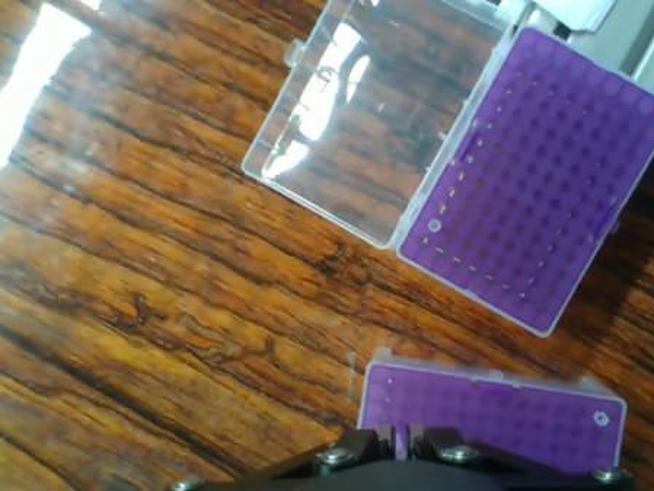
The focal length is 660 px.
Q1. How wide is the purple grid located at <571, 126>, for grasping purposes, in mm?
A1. Approx. 78 millimetres

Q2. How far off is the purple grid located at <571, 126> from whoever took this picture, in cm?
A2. Approx. 30.0 centimetres

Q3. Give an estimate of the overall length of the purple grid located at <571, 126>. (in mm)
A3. Approx. 117 millimetres

